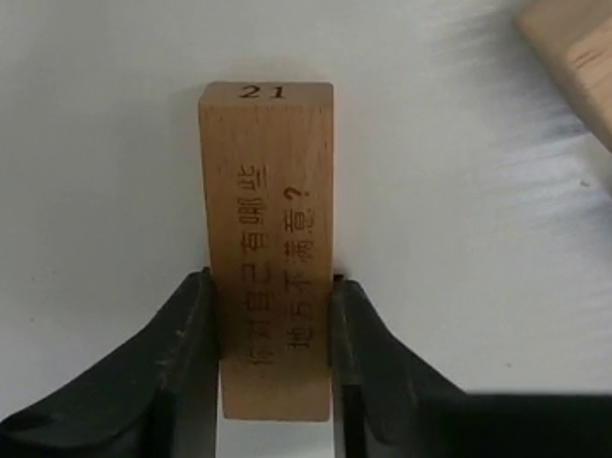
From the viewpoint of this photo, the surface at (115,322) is 0.159 m away.
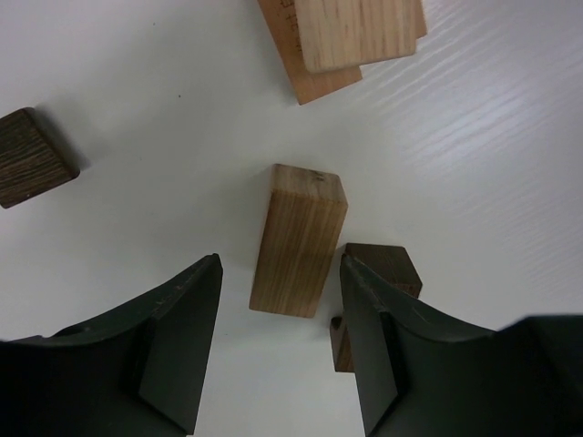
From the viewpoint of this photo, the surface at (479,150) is 0.152 m away.
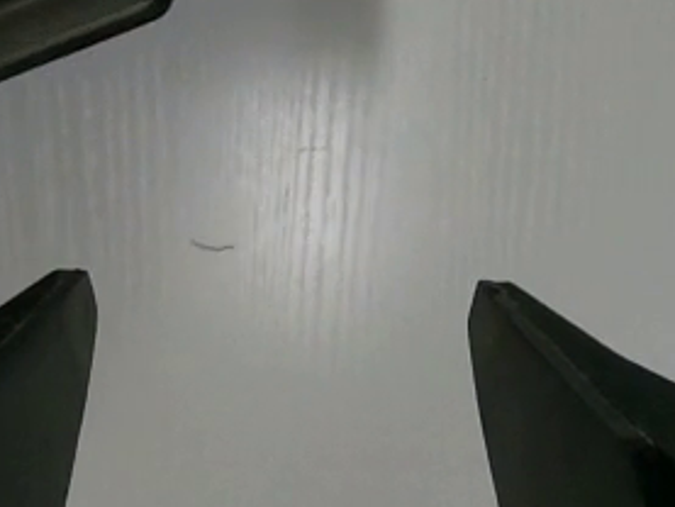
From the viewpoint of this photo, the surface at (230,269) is 0.265 m away.
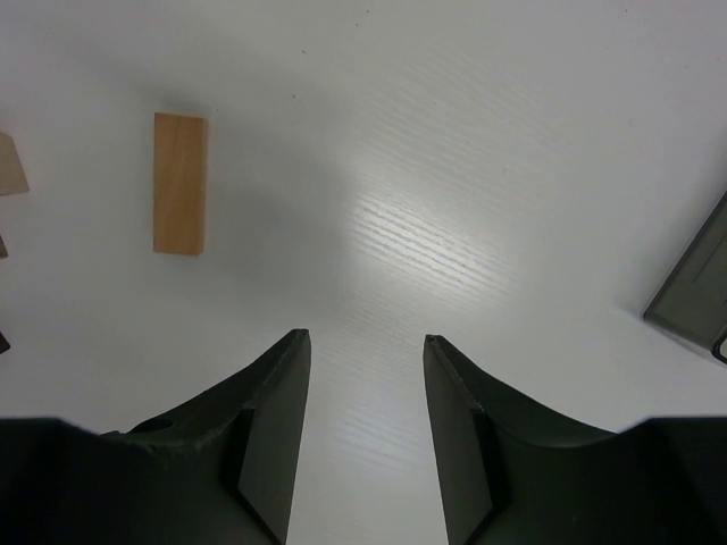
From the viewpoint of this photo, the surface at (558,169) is 0.279 m away.
